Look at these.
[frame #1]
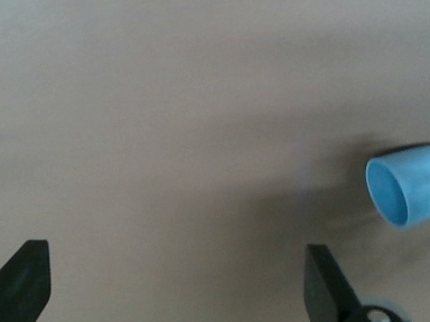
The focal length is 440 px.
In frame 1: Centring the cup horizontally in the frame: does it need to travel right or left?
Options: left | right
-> left
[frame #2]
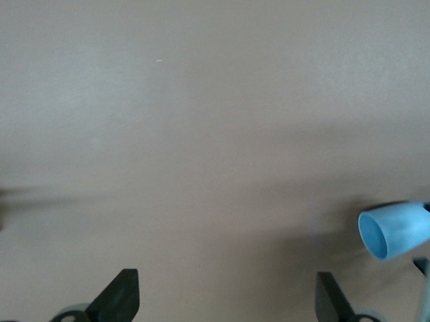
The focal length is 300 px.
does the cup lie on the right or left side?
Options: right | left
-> right
